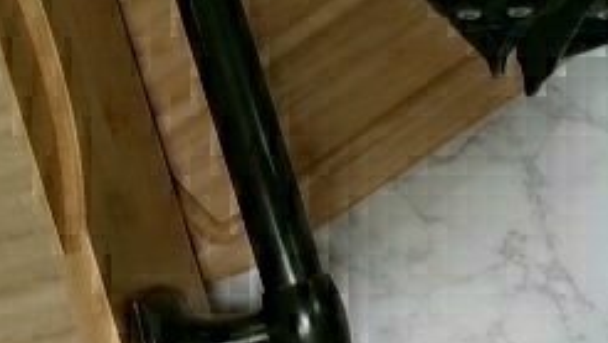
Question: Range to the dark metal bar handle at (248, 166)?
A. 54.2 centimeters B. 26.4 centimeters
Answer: B. 26.4 centimeters

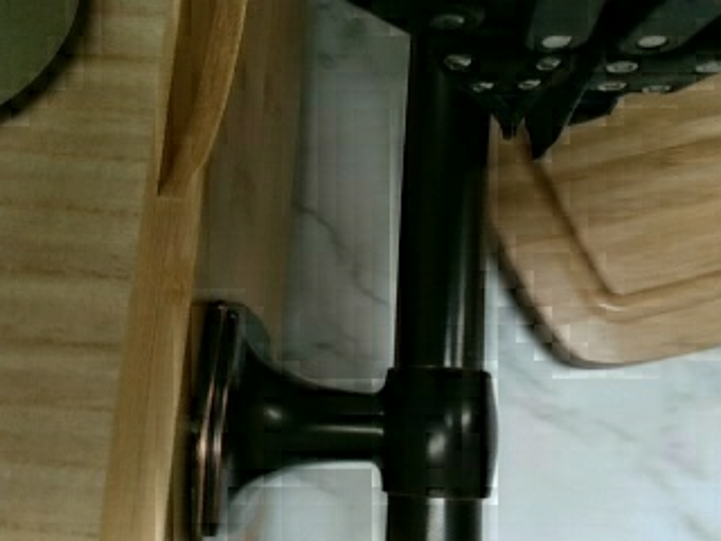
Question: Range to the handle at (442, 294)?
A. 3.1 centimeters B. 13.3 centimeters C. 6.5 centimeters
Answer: B. 13.3 centimeters

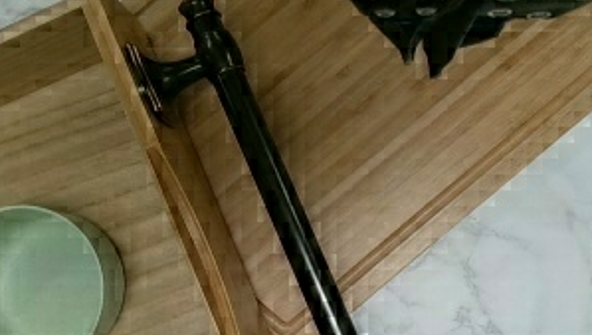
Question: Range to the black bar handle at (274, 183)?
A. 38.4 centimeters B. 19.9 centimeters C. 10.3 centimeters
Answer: A. 38.4 centimeters

